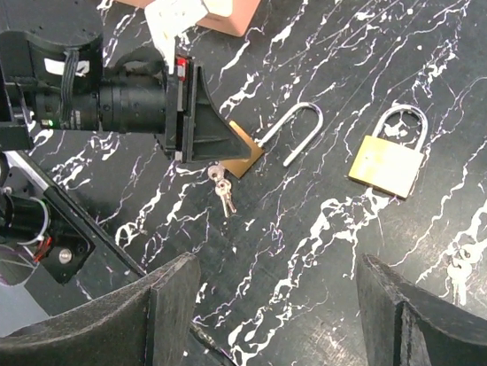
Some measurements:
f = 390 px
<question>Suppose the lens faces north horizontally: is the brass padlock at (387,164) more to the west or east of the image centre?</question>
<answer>east</answer>
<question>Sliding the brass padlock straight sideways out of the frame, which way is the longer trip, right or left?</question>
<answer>left</answer>
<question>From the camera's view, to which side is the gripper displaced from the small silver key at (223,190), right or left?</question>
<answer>right</answer>
